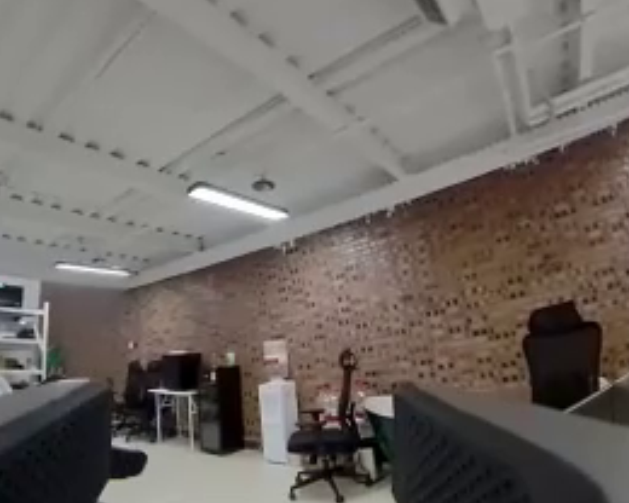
Estimate depth: the surface at [71, 126]. Use feet. It's roughly 7.6 feet from the lens.
Estimate depth: the surface at [165, 484]. Use feet. It's roughly 10.0 feet from the lens.
Estimate depth: the surface at [260, 347]. Use feet. It's roughly 15.1 feet from the lens.
Estimate depth: the surface at [499, 71]. Use feet. It's roughly 6.6 feet from the lens.
Estimate depth: the surface at [289, 492]. Use feet. It's roughly 9.7 feet from the lens.
